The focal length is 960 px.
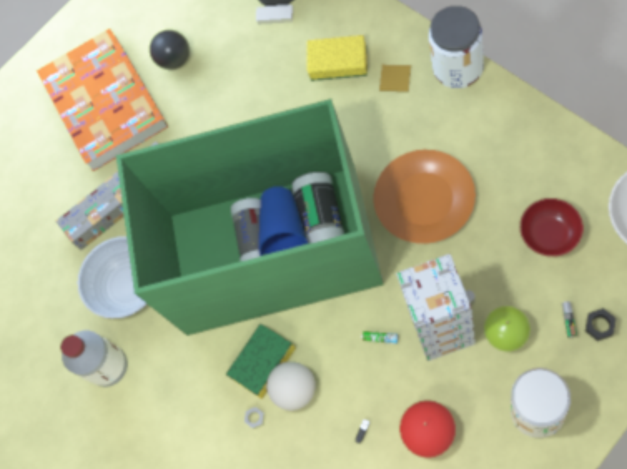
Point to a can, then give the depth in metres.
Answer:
[539,403], 1.194 metres

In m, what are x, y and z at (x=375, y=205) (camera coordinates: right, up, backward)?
(0.092, 0.044, -1.428)

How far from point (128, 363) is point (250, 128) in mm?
404

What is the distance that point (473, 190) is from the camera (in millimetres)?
1407

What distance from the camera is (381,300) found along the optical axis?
1.392 m

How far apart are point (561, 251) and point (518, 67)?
127.4cm

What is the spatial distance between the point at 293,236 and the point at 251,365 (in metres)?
0.196

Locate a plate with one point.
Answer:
(424, 197)

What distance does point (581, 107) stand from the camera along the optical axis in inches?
96.33

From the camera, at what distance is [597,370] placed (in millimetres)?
1301

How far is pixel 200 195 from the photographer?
1449 millimetres

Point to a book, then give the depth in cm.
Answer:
[102, 100], 156.0 cm

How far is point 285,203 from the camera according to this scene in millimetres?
1389

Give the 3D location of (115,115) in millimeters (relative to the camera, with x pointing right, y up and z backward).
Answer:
(-316, 190, -1546)

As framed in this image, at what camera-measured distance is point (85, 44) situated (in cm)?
160.4

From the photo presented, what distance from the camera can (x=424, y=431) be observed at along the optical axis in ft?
4.097
